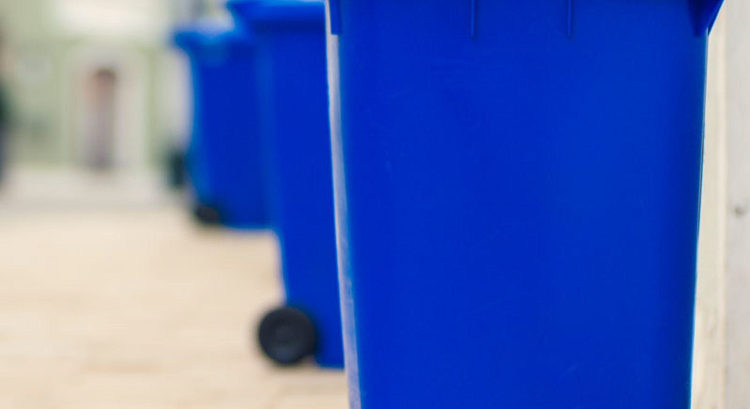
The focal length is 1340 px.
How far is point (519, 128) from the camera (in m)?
3.483
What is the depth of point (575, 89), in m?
3.480
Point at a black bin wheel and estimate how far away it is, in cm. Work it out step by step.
Position in the image: (286, 335)
Edges: (267, 314), (305, 357)
Span in the image = √((305 - 267)² + (357 - 314)²) = 57 px
Real span ≈ 18.6 cm
Depth = focal length · real span / span in the image = 1340 · 18.6 / 57 = 437.3 cm
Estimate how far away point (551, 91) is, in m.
3.480
